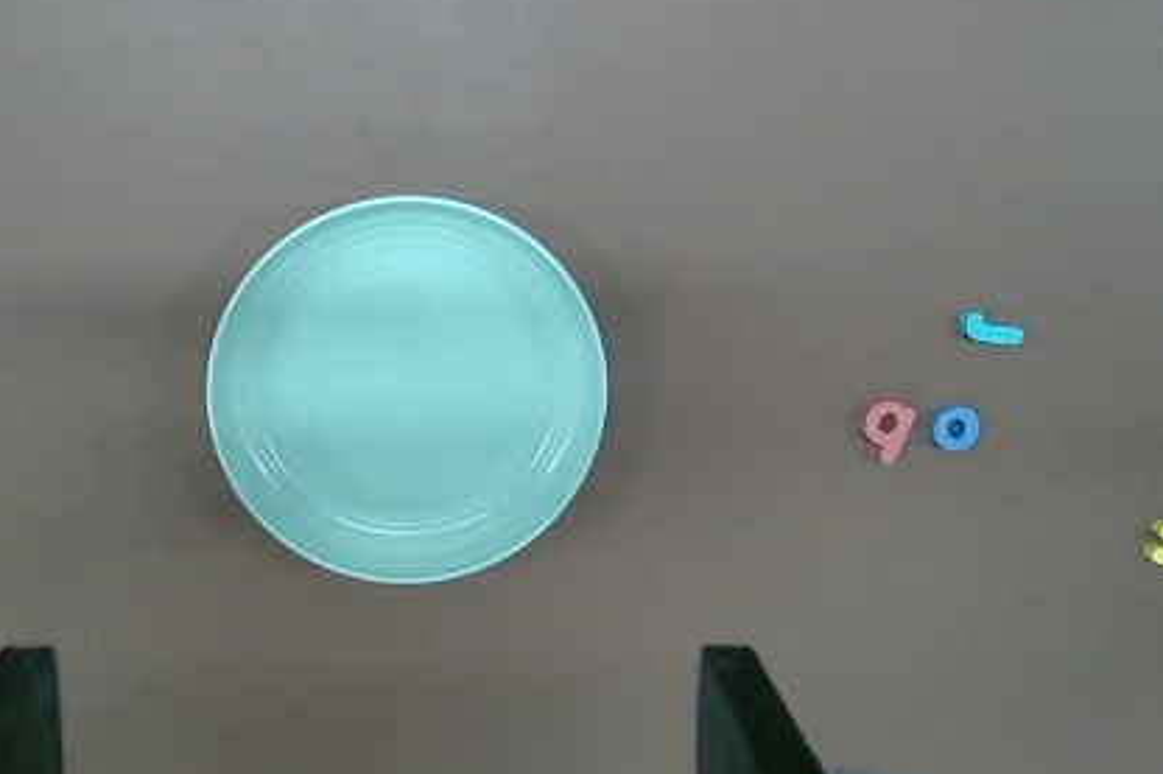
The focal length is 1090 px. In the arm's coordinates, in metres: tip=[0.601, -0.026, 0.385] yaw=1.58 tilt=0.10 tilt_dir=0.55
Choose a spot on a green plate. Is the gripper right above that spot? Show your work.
Green plate: at (406, 381)
Spot straight below the gripper: (389, 250)
Offset right in the picture ≈ 0.007 m
Offset up in the picture ≈ -0.068 m
Picture right, in the arm's axes = (cos(yaw), sin(yaw)) = (cos(1.58), sin(1.58)) = (-0.009, 1.000)
Picture up, in the arm's axes = (-sin(yaw), cos(yaw)) = (-1.000, -0.009)
Move = offset right * picture right + offset up * picture up = 0.007 * (-0.009, 1.000) + (-0.068) * (-1.000, -0.009) = (0.068, 0.008) m
Goal = tip + move = (0.601, -0.026) + (0.068, 0.008) = (0.669, -0.018) m
Length of the move = sqrt(0.068^2 + 0.008^2) = 0.068 m
Lined up (within 0.02 m)? 0.068 >= 0.02, so no
